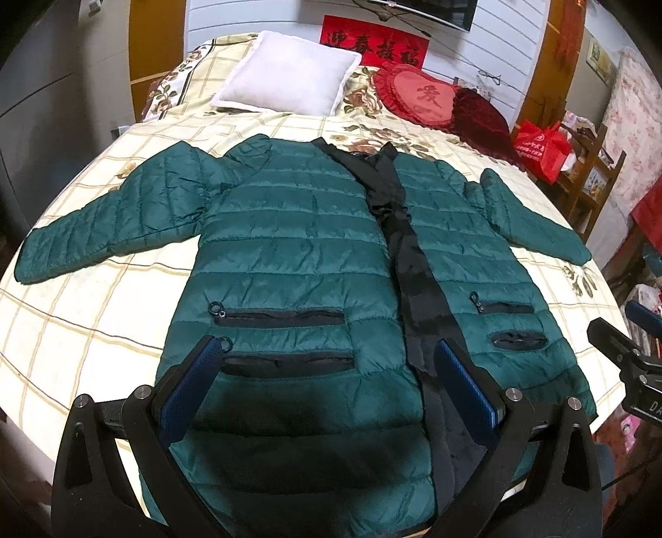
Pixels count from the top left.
1. Distance from camera: which is greater, point x=344, y=462 or point x=504, y=349? Answer in JSON.
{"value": "point x=504, y=349"}
2. What distance separates point x=419, y=249 from the camera, in cm? No need to be exact. Answer in JSON.
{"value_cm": 29}
3. Point x=128, y=267 closer than 40 cm to the lens? Answer in JSON.
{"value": true}
4. Is point x=422, y=250 more remote from the camera than point x=151, y=330? Answer in JSON.
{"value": true}
5. If you stretched a string from point x=128, y=267 straight to point x=151, y=330, how long would it be, in cm? No need to be exact. Answer in JSON.
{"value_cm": 10}
